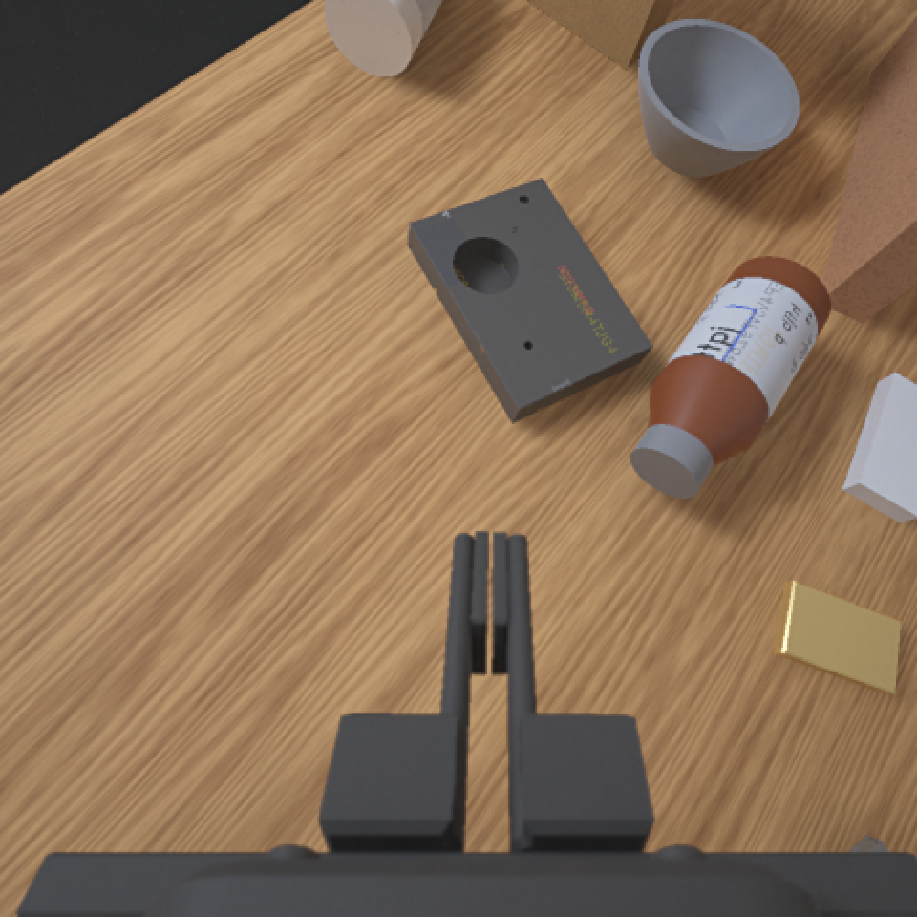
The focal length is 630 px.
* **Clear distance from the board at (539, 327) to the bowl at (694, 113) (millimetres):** 62 millimetres
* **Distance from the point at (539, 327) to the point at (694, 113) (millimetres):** 180 millimetres
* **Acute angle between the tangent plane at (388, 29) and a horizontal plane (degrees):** 90°
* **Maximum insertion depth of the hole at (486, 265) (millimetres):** 14 millimetres
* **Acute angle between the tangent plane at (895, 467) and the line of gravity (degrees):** 90°
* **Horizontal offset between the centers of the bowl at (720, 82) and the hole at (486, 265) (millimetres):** 155 millimetres
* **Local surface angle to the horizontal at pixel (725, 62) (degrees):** 66°
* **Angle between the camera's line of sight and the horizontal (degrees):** 70°
